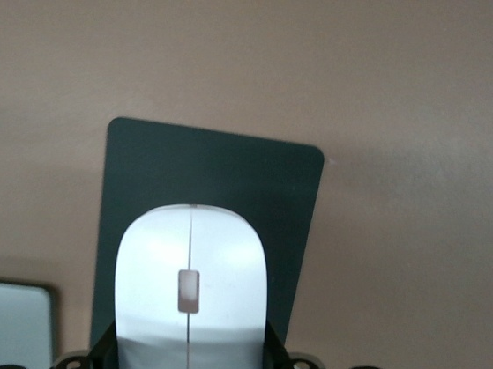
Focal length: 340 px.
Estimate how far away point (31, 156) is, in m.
0.267
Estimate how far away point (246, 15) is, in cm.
23.9
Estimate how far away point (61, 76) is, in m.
0.254
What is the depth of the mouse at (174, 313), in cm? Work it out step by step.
Real span ≈ 5.7 cm
Edges: (115, 313), (265, 313)
Span in pixels = 265 − 115 = 150 px
Distance = focal length × real span ÷ span in pixels = 340 × 5.7 ÷ 150 = 12.9 cm
